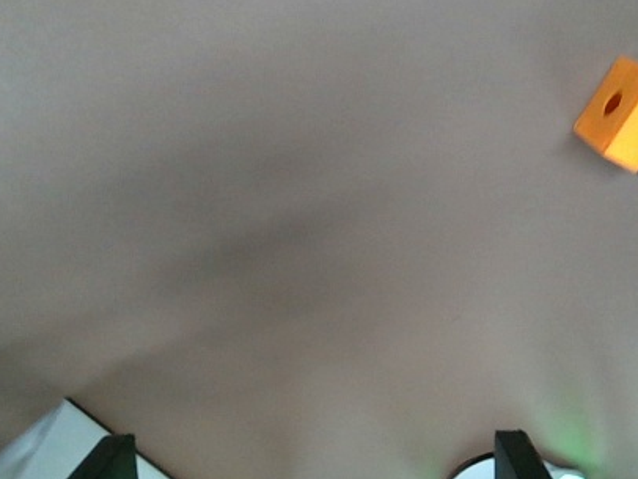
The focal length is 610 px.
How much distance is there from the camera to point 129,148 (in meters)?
0.548

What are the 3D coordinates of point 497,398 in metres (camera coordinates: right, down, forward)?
(0.195, 0.173, 0.658)

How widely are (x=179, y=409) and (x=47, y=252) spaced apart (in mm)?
220

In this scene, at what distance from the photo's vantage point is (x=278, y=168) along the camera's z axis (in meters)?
0.549

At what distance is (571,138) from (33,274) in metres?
0.523

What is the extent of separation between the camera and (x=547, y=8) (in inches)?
18.75

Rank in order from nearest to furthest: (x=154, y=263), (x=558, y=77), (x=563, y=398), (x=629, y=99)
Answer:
(x=629, y=99) → (x=558, y=77) → (x=154, y=263) → (x=563, y=398)

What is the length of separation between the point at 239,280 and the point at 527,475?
1.620 feet

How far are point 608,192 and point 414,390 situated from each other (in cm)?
28.7

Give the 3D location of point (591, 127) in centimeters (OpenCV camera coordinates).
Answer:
(22.6, -9.3, 48.8)

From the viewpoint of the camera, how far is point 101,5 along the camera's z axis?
49.4cm

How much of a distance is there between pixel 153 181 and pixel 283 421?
304 mm

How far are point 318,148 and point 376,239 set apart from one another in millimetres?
105

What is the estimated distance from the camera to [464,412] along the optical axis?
668 millimetres

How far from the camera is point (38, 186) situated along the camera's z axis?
567 mm

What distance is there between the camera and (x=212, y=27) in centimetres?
49.7

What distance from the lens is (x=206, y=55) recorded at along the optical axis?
19.99 inches

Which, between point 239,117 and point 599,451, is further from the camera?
point 599,451

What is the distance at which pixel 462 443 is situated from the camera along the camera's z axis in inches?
27.12

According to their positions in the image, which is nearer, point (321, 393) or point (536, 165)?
point (536, 165)

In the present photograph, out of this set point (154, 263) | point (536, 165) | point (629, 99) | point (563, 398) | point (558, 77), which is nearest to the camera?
point (629, 99)

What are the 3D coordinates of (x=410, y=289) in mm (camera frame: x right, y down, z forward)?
(91, 49, 600)

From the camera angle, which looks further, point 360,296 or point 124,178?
point 360,296
